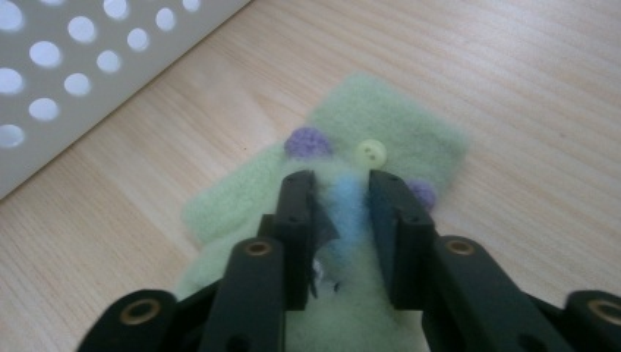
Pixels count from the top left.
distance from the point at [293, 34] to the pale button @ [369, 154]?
8.9 cm.
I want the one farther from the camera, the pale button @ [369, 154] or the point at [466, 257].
The pale button @ [369, 154].
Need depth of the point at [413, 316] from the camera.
8.4 cm.
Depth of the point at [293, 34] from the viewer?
16.3 cm.
